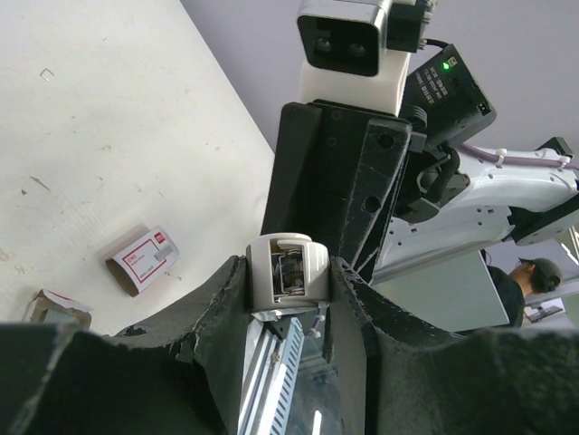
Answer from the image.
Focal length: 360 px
Prompt: i need the depth for the surface at (150, 72)
In cm, please. Answer in JSON.
Response: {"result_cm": 46.6}

Prompt: i need the depth for the surface at (230, 136)
In cm, please. Answer in JSON.
Response: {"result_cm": 59.4}

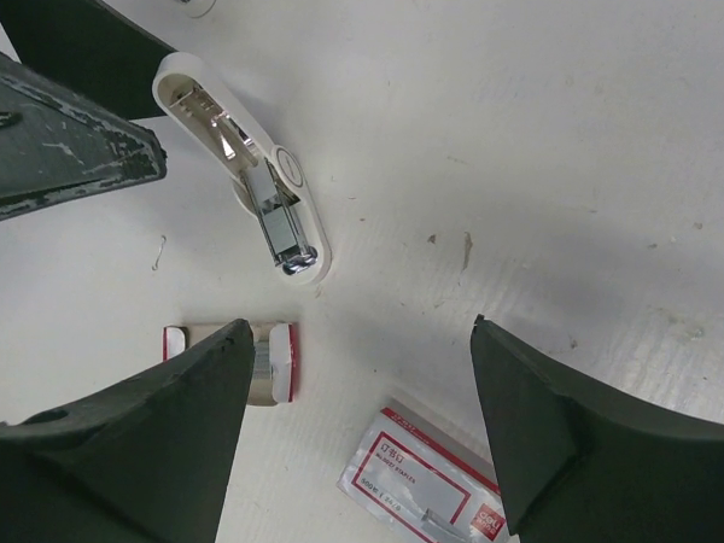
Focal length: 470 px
Prompt: i need the depth for the surface at (144, 149)
In cm, please. Answer in JSON.
Response: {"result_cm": 13.0}

Prompt: i need the depth for the surface at (607, 410)
In cm, please. Answer in JSON.
Response: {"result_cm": 7.7}

